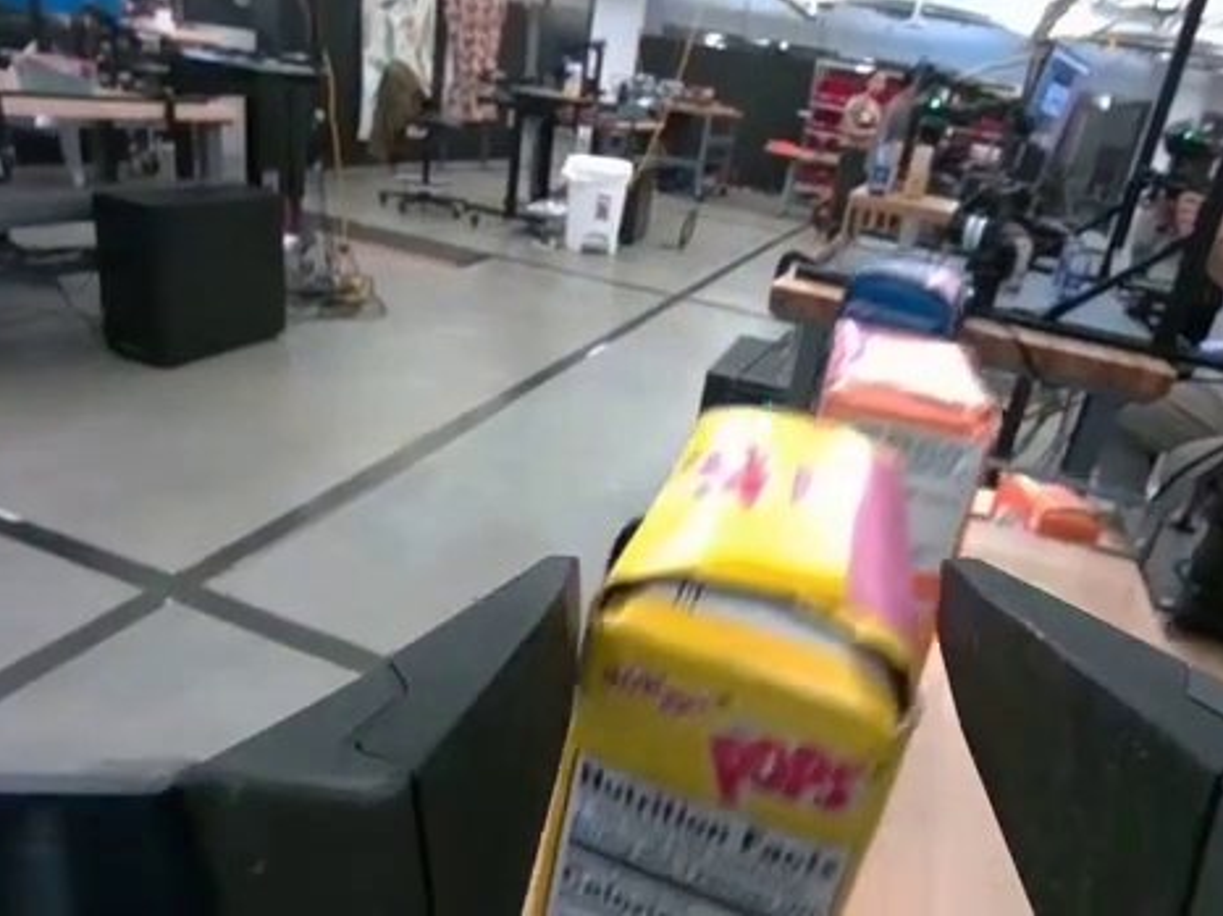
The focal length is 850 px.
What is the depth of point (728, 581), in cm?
9.2
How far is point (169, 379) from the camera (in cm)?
288.2
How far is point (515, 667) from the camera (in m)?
0.079
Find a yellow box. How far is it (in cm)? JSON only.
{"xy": [754, 667], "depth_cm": 8.8}
